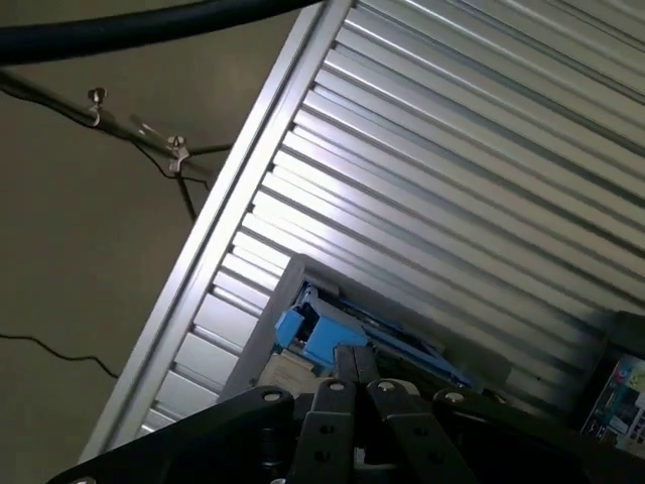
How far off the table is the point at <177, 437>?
26.9 centimetres.

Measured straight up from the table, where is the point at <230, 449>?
26.3 centimetres.

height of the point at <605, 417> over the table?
3.5 centimetres.

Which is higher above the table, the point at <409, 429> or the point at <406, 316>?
The point at <409, 429>.

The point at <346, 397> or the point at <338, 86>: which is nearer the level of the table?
The point at <338, 86>.

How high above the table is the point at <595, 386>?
1.9 centimetres.

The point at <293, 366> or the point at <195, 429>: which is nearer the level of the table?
The point at <293, 366>.

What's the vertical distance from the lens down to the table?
35.2 centimetres.

